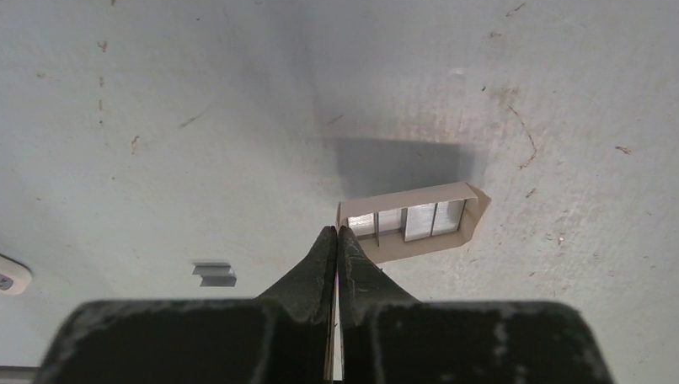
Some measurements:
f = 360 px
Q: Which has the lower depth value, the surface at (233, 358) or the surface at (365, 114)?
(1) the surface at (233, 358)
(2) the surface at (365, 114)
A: 1
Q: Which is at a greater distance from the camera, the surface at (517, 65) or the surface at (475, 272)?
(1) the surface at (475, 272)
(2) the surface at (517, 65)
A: 1
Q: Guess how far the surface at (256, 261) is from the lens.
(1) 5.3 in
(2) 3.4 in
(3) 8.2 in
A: 3
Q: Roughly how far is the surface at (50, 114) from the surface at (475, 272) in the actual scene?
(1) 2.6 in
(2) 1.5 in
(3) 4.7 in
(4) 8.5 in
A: 4
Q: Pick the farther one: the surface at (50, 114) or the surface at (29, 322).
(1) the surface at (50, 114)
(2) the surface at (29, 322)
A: 2
